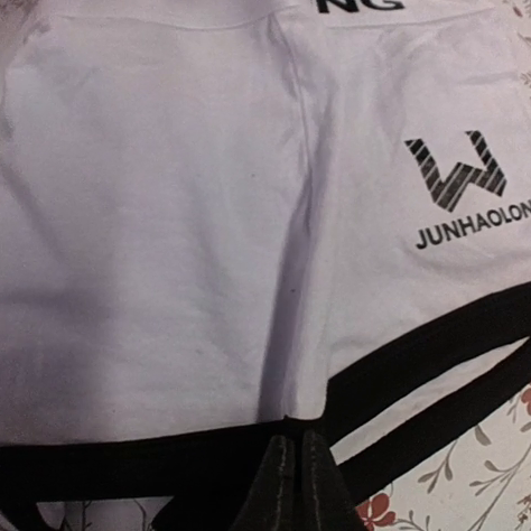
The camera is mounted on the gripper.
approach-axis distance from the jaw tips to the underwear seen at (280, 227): 1.8 in
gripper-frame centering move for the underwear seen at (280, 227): 0.2 in left / 1.8 in up
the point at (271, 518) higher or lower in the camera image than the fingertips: lower
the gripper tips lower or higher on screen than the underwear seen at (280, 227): lower
